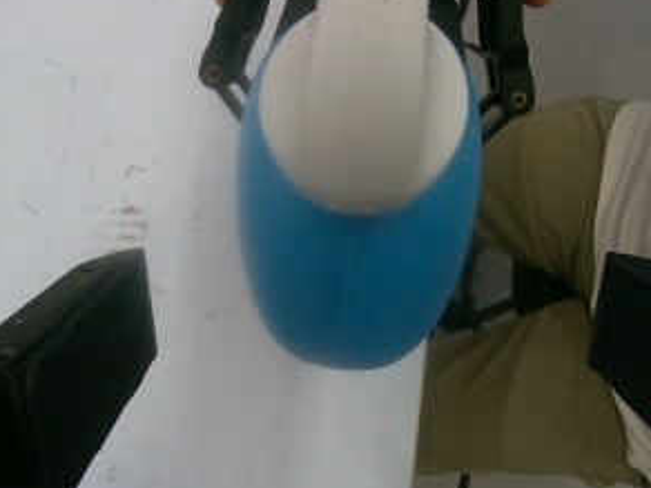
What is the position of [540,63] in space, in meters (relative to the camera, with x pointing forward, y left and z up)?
(1.057, -0.473, 0.398)

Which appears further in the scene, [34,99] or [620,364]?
[34,99]

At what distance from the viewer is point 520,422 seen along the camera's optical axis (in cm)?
47.1

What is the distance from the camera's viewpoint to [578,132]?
48.8 cm

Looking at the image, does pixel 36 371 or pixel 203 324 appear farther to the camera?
pixel 203 324

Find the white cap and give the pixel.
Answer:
[366, 83]

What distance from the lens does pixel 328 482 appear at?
0.354 metres

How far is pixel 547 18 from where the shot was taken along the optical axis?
106.8 centimetres

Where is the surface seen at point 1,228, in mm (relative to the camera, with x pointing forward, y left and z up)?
(380, 258, 12)

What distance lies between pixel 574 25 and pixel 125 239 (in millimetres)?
1098

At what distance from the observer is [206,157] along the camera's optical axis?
0.382 metres

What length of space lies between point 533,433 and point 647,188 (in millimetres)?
252

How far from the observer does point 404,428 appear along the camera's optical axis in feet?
1.172

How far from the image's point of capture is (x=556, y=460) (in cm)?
46.6

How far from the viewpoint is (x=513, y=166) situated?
0.495 meters

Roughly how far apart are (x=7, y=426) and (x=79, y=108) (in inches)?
15.32

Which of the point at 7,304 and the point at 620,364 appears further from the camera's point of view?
the point at 7,304
